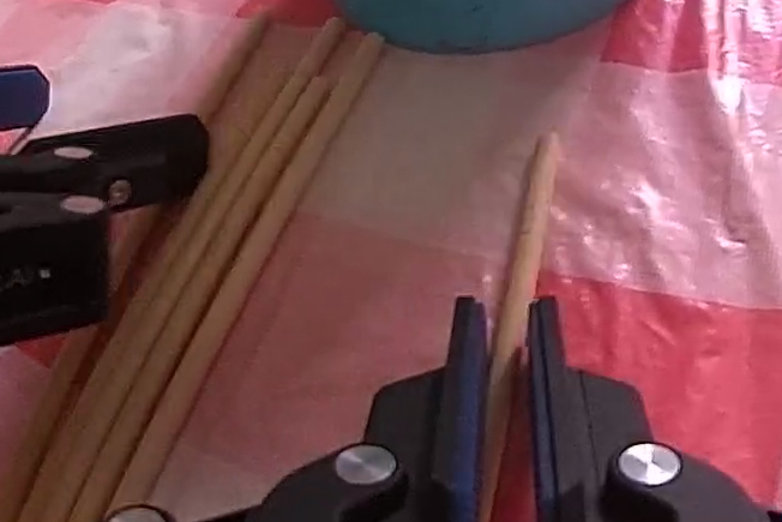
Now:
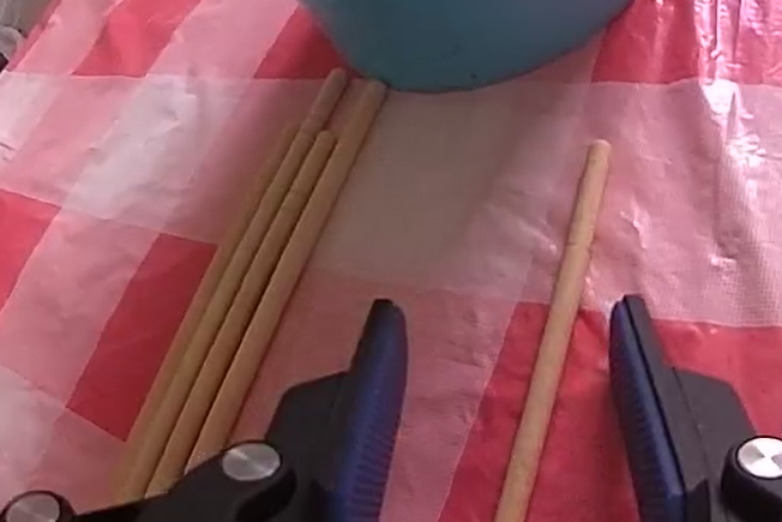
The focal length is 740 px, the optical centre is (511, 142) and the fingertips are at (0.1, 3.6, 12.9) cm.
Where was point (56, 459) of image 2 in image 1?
out of view
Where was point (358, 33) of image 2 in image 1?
out of view
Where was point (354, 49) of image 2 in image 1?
out of view
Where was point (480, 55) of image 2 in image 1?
[500, 19]
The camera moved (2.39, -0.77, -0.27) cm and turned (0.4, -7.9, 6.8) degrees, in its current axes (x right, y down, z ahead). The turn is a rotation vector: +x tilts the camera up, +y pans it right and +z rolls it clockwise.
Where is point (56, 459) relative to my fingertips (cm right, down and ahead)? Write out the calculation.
Match in image 1: out of view, so can't triangulate
Depth ≈ 14.8 cm
Right of the camera ≈ -11.5 cm
Down from the camera ≈ 8.0 cm
From the fingertips = (right, down, depth) - fingertips = (-11.5, 8.0, 14.8) - (0.1, 3.6, 12.9) = (-11.6, 4.4, 1.9) cm
Between the fingers? no
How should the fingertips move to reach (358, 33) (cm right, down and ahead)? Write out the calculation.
Match in image 1: out of view, so can't triangulate
Depth ≈ 17.7 cm
Right of the camera ≈ -3.8 cm
Down from the camera ≈ -2.7 cm
From the fingertips = (right, down, depth) - fingertips = (-3.8, -2.7, 17.7) - (0.1, 3.6, 12.9) = (-3.9, -6.3, 4.8) cm
Between the fingers? no
